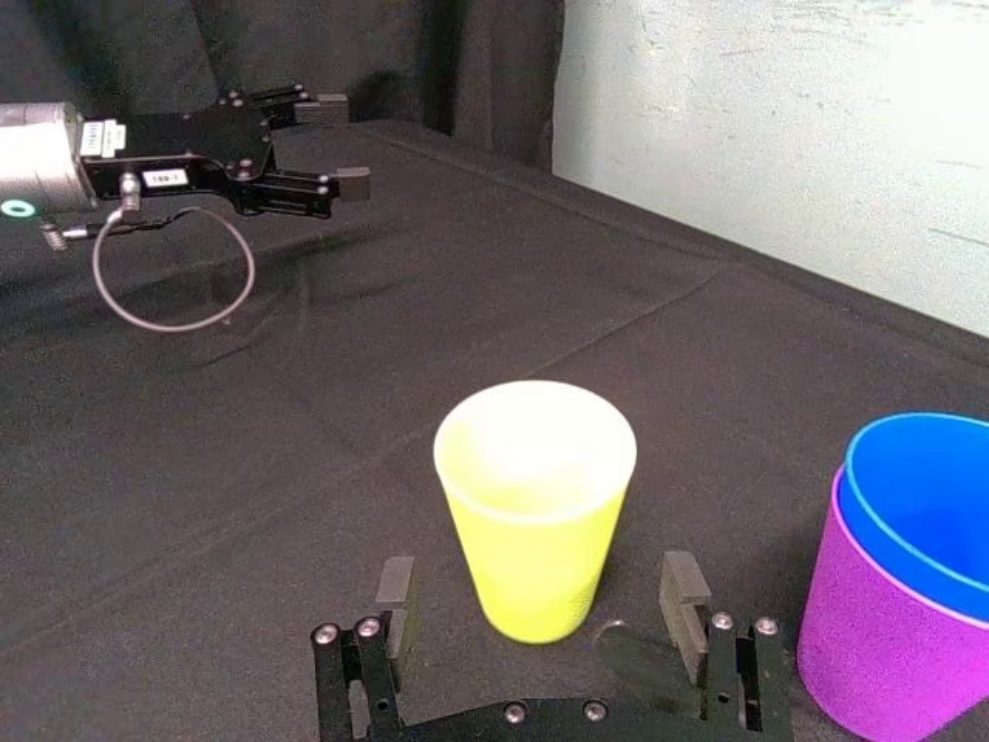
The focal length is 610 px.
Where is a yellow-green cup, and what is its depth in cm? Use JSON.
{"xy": [536, 501], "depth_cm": 23.6}
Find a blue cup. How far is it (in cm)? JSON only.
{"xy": [926, 498], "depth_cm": 19.4}
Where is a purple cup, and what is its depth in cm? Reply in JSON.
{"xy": [878, 653], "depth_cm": 16.6}
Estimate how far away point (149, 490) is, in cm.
29.7
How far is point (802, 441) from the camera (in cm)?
30.6
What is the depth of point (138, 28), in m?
0.675
